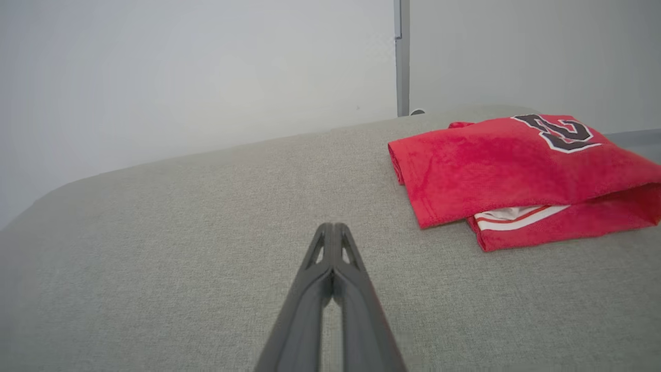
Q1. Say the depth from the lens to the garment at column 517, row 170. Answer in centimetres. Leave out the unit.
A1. 26.0

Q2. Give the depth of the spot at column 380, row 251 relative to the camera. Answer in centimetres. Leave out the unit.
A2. 25.2

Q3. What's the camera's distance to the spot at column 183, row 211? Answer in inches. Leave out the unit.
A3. 13.9

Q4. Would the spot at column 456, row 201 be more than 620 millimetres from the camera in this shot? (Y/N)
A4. N

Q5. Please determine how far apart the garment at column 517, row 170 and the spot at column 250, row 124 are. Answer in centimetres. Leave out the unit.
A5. 63.3

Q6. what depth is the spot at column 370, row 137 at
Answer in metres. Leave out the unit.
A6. 0.433

